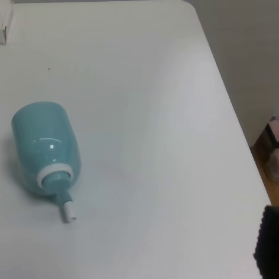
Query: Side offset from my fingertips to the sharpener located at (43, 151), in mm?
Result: Left 61 millimeters
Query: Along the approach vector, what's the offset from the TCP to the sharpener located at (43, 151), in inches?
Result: 8.4 inches
